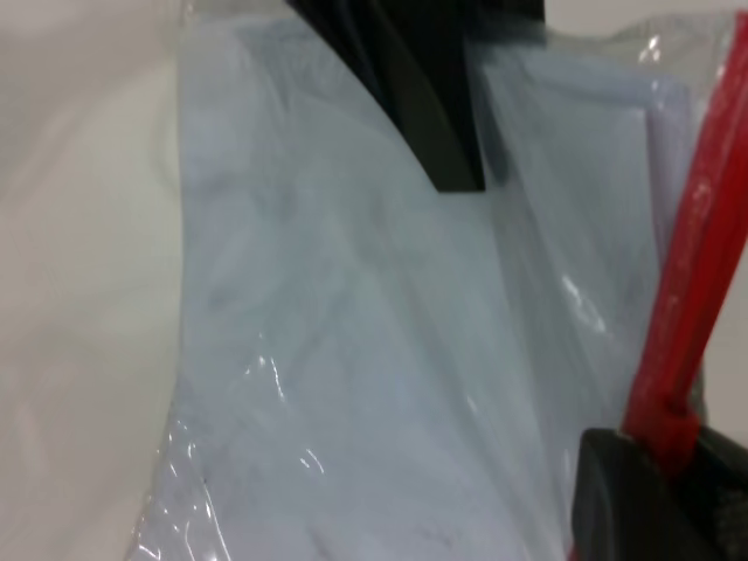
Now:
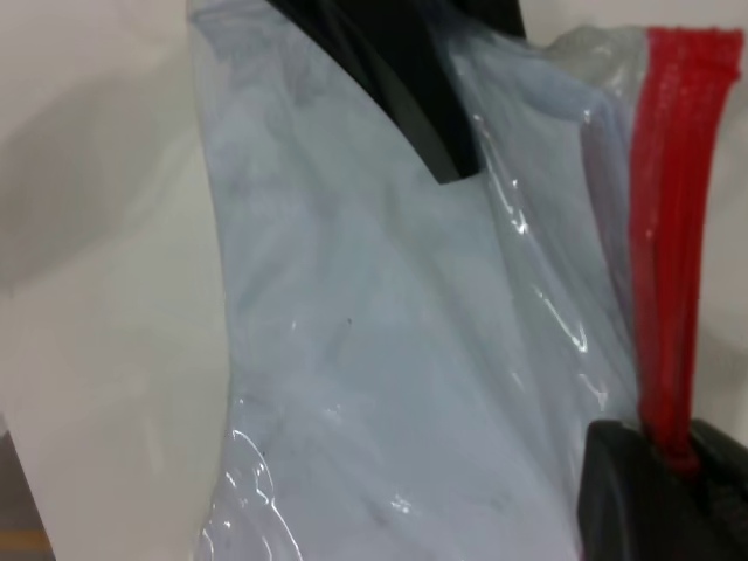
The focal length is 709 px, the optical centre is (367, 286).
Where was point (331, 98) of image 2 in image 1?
[267, 117]
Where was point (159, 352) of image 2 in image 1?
[59, 361]
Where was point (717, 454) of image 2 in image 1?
on the gripper
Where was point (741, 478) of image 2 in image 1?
on the gripper
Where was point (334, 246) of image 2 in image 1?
[263, 266]
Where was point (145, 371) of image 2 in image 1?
[42, 380]
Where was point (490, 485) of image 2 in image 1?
[409, 511]
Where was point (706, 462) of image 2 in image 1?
on the gripper
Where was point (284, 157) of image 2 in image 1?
[213, 170]
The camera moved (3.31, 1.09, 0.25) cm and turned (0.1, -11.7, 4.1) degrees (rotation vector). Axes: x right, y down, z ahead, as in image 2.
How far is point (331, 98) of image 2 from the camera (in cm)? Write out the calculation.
In image 1: (267, 117)
Lens distortion: small
With the camera's turn undone = (267, 117) rotated by (-0.1, 11.7, -4.1) degrees = (401, 122)
Shift in x = 401 − 331 = 70 px
Pixels from centre = 401 − 367 = 34 px
Depth = (focal length × move right − pixels from centre × move ahead) / shift = (709 × 3.31 − 34 × 0.25) / 70 = (2346.79 − 8.5) / 70 = 2338.29 / 70 = 33.4 cm
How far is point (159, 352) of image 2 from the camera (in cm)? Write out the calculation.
In image 1: (59, 361)
Lens distortion: small
With the camera's turn undone = (59, 361) rotated by (-0.1, 11.7, -4.1) degrees = (225, 373)
Shift in x = 225 − 159 = 66 px
Pixels from centre = 225 − 367 = -142 px
Depth = (focal length × move right − pixels from centre × move ahead) / shift = (709 × 3.31 − (-142) × 0.25) / 66 = (2346.79 − (-35.5)) / 66 = 2382.29 / 66 = 36.1 cm
